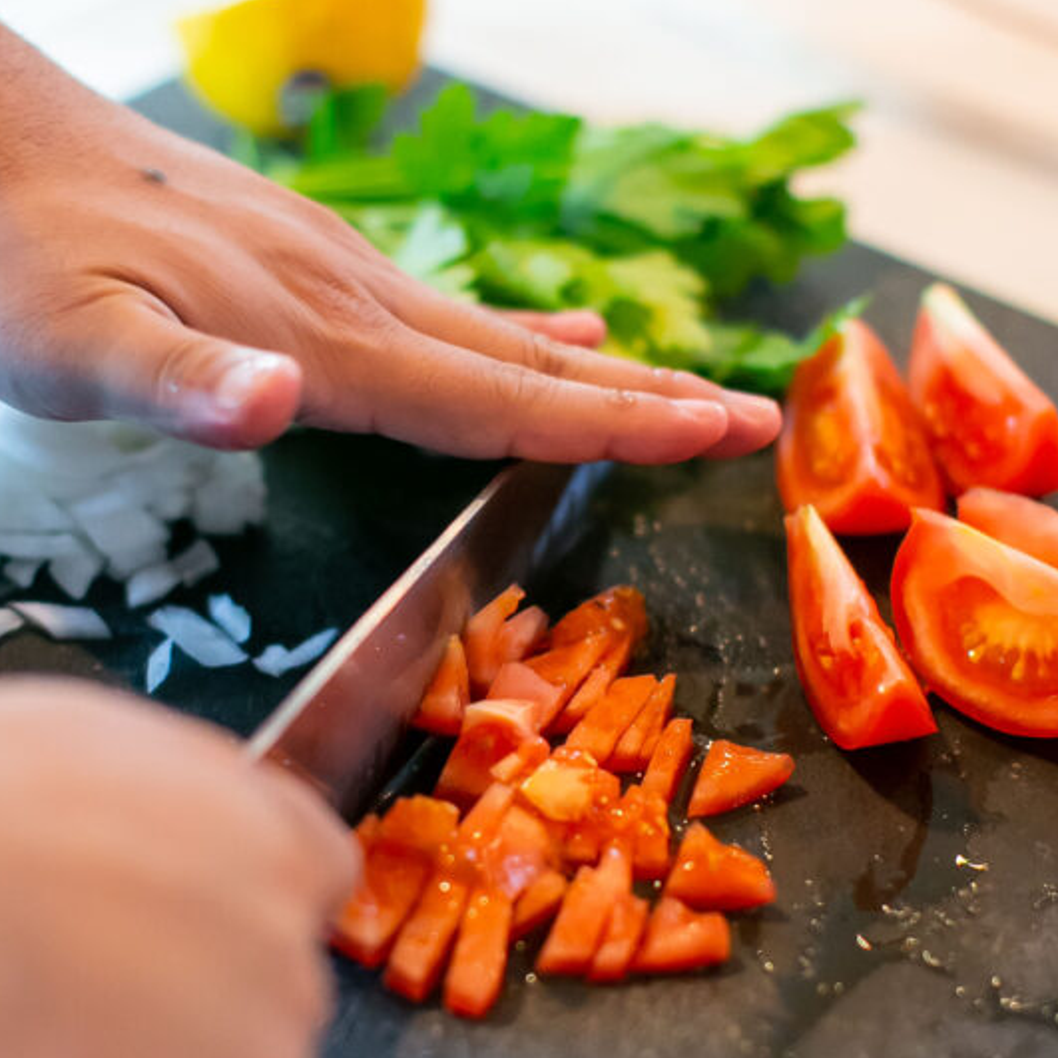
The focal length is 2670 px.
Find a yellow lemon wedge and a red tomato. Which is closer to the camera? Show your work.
Yellow lemon wedge: pixel (309, 38), depth ≈ 69.3 cm
Red tomato: pixel (1015, 632), depth ≈ 55.2 cm
Compare the depths: 55.2 < 69.3
Answer: red tomato
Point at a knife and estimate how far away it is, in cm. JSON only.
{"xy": [417, 630], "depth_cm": 53.5}
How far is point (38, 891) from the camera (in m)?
0.389
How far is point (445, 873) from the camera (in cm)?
50.7
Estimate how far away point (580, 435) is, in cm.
56.9
